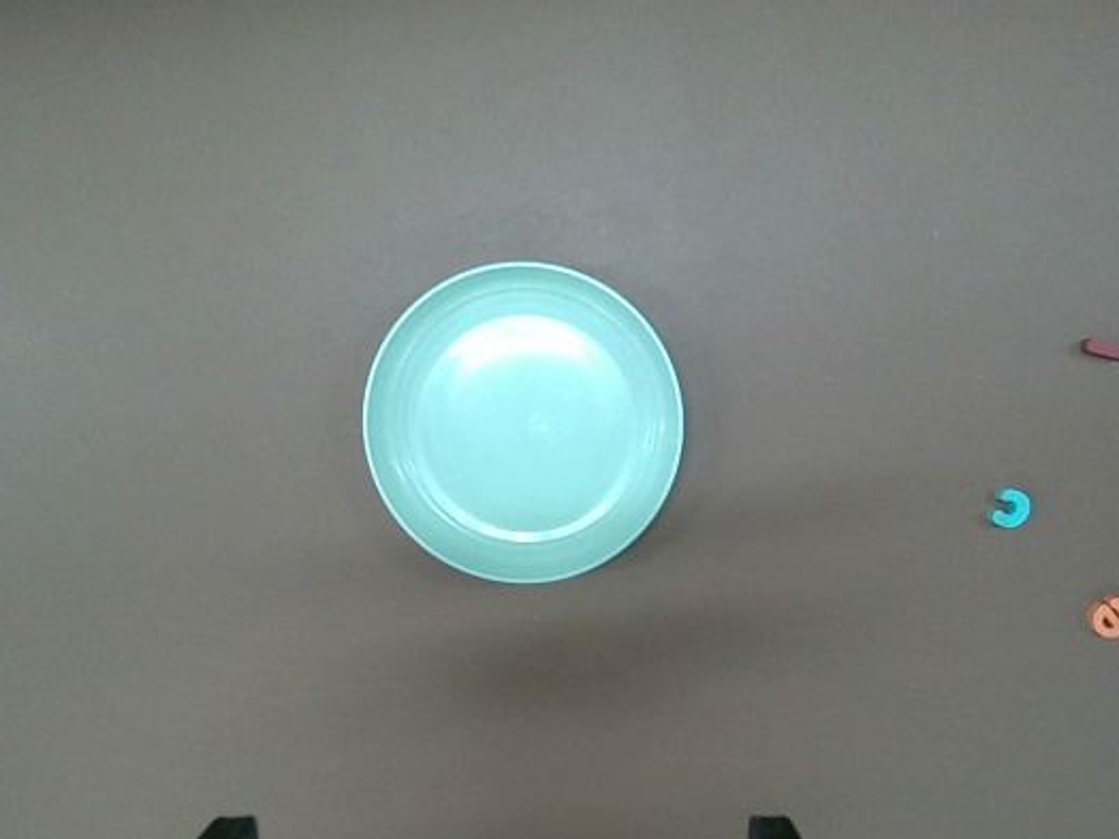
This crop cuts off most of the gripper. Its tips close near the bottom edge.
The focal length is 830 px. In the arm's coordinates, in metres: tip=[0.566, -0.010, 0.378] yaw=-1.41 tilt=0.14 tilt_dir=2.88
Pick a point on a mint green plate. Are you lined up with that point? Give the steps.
Mint green plate: at (524, 406)
Spot straight below the gripper: (574, 492)
Error right in the picture ≈ -0.032 m
Error up in the picture ≈ 0.055 m
Picture right, in the arm's axes = (cos(yaw), sin(yaw)) = (cos(-1.41), sin(-1.41)) = (0.160, -0.987)
Picture up, in the arm's axes = (-sin(yaw), cos(yaw)) = (0.987, 0.160)
Move = error right × picture right + error up × picture up = -0.032 × (0.160, -0.987) + 0.055 × (0.987, 0.160) = (0.049, 0.040) m
Goal = tip + move = (0.566, -0.010) + (0.049, 0.040) = (0.615, 0.030) m
Distance to move = √(0.049² + 0.040²) = 0.063 m
Lined up (within 0.02 m)? 0.063 ≥ 0.02, so no
